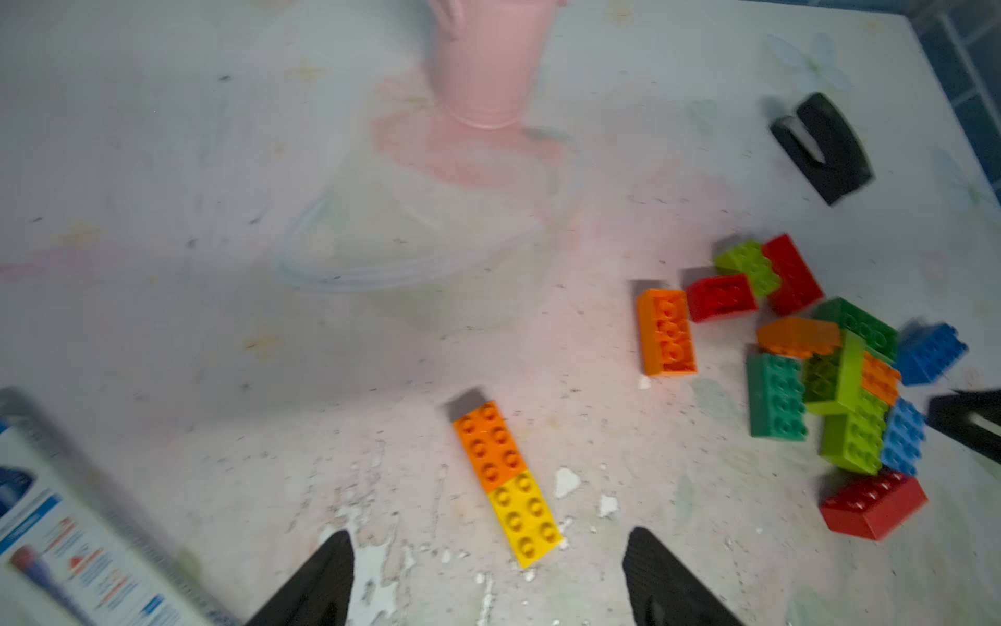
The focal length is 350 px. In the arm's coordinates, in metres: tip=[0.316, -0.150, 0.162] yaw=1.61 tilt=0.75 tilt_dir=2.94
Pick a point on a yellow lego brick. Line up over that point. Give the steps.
Yellow lego brick: at (526, 519)
Going straight down, the gripper lands at: (441, 473)
Offset right in the image ≈ 0.054 m
Offset up in the image ≈ -0.025 m
Image right, in the arm's axes = (cos(yaw), sin(yaw)) = (cos(1.61), sin(1.61)) = (-0.039, 0.999)
Image up, in the arm's axes = (-sin(yaw), cos(yaw)) = (-0.999, -0.039)
Move = offset right * image right + offset up * image up = 0.054 * (-0.039, 0.999) + (-0.025) * (-0.999, -0.039) = (0.023, 0.055) m
Goal = tip + move = (0.316, -0.150) + (0.023, 0.055) = (0.339, -0.095) m
Distance to move = sqrt(0.023^2 + 0.055^2) = 0.060 m
Lined up already (within 0.02 m)? 0.060 >= 0.02, so no
